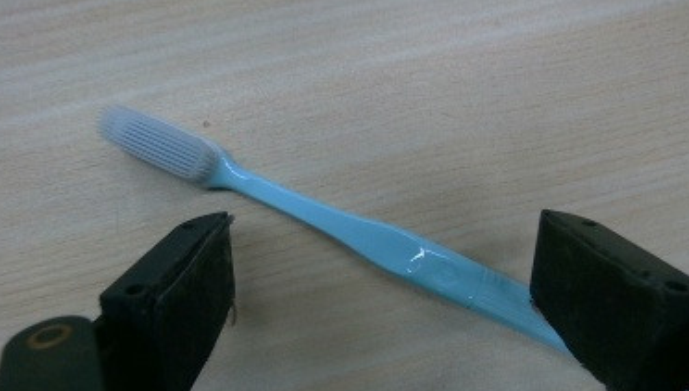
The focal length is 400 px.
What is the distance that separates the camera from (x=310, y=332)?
0.362ft

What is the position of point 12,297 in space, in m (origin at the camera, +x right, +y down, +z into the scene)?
(-0.088, 0.027, 0.106)

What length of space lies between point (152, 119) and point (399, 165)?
2.59 inches

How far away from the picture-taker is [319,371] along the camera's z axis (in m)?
0.111

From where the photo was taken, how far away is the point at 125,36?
4.26 inches

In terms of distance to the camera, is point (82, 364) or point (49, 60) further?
point (49, 60)

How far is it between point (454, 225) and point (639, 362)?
5.6 cm

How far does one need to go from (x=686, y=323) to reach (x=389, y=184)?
0.070 metres

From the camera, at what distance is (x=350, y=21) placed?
11.2cm

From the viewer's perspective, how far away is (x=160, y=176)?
109mm

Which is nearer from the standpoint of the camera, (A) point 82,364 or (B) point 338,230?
(A) point 82,364

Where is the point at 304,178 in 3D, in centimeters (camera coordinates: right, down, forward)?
(-1.1, -0.5, 11.1)

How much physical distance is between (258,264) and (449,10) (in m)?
0.089

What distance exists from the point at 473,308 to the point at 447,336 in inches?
0.45

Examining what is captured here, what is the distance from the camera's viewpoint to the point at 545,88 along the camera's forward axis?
115 millimetres

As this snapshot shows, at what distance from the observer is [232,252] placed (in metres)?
0.110

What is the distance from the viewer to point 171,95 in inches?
4.29

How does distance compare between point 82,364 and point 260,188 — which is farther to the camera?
point 260,188

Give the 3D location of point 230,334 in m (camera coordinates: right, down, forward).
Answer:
(-0.031, 0.038, 0.109)

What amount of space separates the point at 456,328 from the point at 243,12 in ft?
0.348

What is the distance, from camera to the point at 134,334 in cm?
6.1
